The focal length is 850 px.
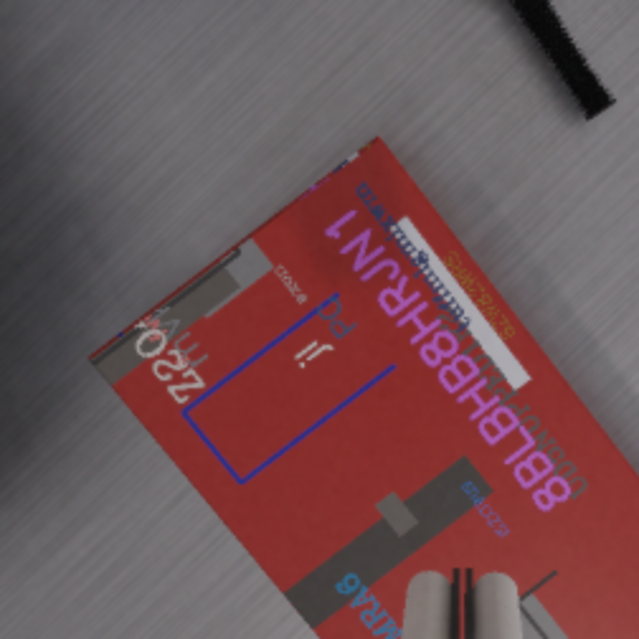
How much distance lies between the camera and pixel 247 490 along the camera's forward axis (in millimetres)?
168

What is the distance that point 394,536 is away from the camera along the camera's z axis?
0.167 meters

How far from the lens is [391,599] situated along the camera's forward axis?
169 millimetres

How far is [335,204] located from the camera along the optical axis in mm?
157
